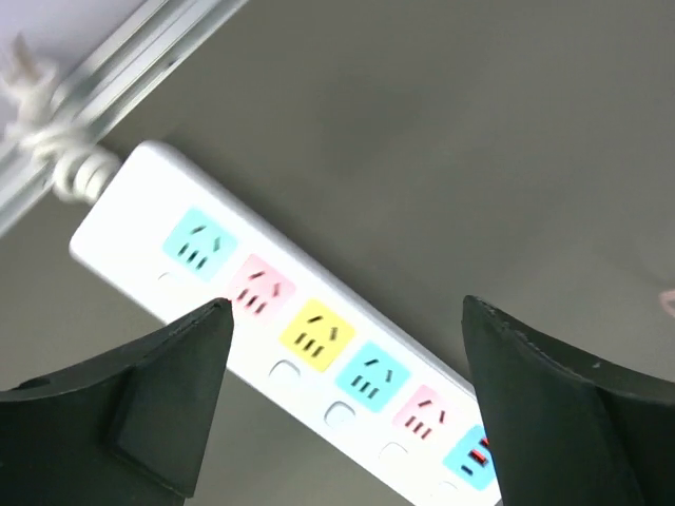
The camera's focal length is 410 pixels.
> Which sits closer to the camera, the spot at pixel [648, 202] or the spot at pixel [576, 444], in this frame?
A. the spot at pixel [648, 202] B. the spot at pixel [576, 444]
B
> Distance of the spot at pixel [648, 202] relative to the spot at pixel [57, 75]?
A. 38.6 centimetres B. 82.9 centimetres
A
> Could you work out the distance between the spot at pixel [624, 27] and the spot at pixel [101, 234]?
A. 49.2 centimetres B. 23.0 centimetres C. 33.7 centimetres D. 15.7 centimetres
C
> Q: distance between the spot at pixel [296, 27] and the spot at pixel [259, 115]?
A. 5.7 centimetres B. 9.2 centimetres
A
